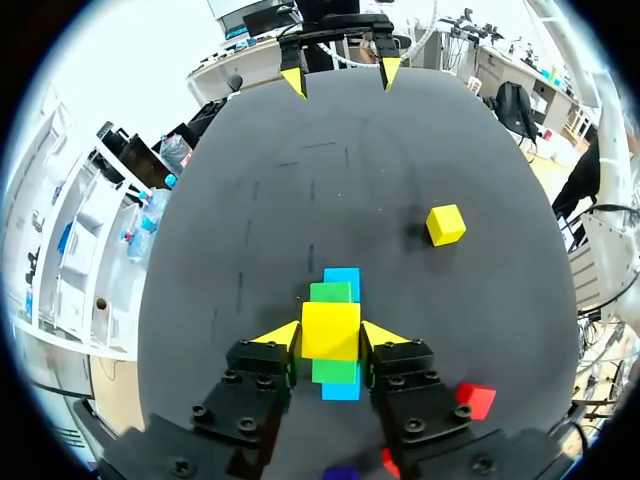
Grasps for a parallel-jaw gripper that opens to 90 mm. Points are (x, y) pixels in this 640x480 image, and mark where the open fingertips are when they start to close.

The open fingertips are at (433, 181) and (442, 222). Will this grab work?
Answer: No

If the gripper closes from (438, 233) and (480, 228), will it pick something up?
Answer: No

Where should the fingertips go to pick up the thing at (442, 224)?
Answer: [[434, 206], [444, 256]]

